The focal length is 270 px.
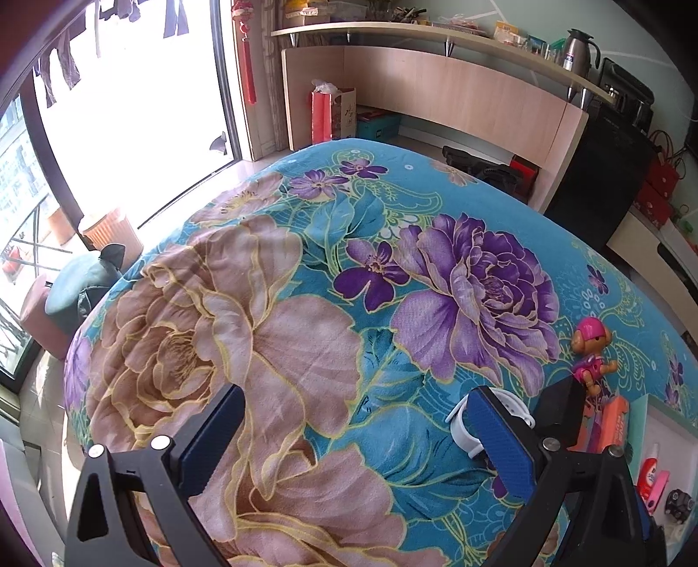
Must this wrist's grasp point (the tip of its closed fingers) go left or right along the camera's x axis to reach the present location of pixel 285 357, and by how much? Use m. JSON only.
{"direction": "left", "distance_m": 0.050}

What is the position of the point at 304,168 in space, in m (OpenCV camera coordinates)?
(-0.070, -0.195, 0.335)

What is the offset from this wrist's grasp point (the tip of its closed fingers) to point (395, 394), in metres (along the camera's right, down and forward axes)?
(0.029, 0.026, 0.049)

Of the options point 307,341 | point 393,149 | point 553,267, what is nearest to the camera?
point 307,341

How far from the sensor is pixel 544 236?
0.286 m

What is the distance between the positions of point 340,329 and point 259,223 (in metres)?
0.142

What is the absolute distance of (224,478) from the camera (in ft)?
0.463

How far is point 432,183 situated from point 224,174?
1.323 metres

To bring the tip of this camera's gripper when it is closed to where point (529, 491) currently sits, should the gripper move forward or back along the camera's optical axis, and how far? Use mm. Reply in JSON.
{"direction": "back", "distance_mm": 79}

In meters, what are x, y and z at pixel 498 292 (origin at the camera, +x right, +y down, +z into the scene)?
(0.142, -0.015, 0.236)

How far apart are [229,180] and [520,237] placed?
1354 millimetres

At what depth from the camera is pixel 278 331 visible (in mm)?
202

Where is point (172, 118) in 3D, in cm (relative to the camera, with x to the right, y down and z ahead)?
(-97.3, -101.5, 91.1)

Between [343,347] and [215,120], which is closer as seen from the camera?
[343,347]

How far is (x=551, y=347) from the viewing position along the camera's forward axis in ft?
0.663

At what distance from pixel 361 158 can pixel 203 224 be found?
0.245m

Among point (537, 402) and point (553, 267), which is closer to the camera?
point (537, 402)

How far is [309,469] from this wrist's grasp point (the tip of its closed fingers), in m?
0.079

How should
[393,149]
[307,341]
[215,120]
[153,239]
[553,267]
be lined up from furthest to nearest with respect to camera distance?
1. [215,120]
2. [153,239]
3. [393,149]
4. [553,267]
5. [307,341]

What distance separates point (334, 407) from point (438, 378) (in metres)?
0.079

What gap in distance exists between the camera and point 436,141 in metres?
1.343

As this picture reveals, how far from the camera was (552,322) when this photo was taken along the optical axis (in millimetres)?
218

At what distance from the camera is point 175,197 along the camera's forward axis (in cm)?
114.1

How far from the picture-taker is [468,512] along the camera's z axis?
13.0 cm

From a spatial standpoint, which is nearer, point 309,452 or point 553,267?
point 309,452

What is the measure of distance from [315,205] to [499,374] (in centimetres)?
25.4

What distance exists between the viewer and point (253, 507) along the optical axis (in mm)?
132
